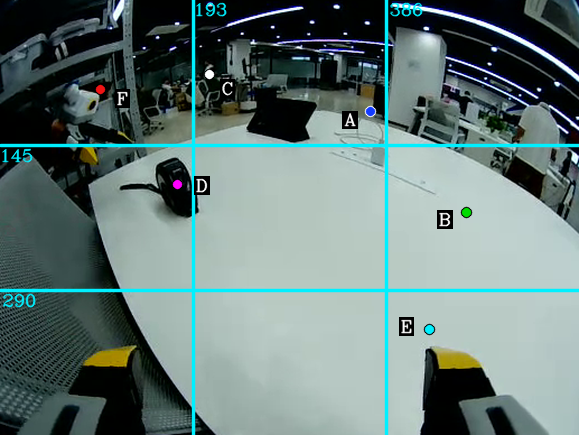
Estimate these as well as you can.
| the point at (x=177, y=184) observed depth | 1.2 ft. |
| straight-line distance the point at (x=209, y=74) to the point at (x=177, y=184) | 19.5 ft. |
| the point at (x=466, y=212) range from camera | 1.4 ft. |
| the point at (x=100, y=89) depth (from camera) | 3.0 ft. |
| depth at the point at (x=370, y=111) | 17.3 ft. |
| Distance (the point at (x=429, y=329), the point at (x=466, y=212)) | 1.2 ft. |
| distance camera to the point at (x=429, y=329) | 0.7 ft. |
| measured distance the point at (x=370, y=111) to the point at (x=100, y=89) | 18.6 ft. |
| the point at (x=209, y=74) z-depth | 15.9 ft. |
